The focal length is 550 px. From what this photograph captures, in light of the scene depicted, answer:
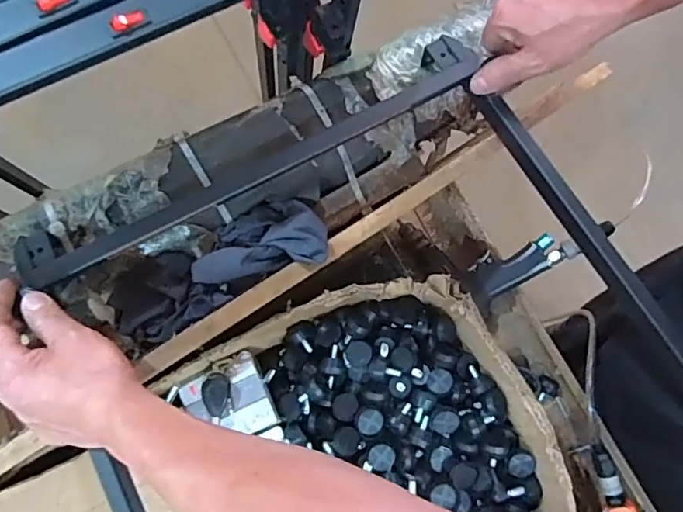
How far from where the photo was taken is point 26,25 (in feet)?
1.308

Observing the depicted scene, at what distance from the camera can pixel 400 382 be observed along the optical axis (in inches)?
23.22

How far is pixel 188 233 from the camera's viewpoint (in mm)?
560

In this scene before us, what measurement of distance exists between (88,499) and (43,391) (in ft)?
0.623

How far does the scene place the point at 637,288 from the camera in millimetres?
496

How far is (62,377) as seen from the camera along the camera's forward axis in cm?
40.2

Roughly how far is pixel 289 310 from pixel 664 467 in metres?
0.464

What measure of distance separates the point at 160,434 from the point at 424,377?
311 millimetres

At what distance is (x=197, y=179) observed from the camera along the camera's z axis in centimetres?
56.3

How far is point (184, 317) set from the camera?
1.774ft

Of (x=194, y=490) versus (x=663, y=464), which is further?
(x=663, y=464)

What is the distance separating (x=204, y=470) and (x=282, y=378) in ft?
0.931

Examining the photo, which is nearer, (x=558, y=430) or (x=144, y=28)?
(x=144, y=28)

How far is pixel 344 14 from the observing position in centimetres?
53.5

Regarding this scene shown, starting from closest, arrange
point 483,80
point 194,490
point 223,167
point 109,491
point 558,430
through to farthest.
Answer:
point 194,490
point 109,491
point 483,80
point 223,167
point 558,430

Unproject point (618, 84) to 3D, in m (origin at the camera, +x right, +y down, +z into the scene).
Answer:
(0.911, -0.564, 1.796)

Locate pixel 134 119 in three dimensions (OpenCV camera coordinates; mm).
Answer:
(-520, -343, 1383)

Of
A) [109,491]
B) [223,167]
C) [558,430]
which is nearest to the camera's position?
[109,491]

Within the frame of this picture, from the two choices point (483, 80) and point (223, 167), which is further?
point (223, 167)

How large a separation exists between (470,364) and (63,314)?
409 millimetres

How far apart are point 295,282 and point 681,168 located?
1768 millimetres

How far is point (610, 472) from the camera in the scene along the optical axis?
646 mm

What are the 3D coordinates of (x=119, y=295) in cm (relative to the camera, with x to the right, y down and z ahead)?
(-22.2, 3.9, 54.9)
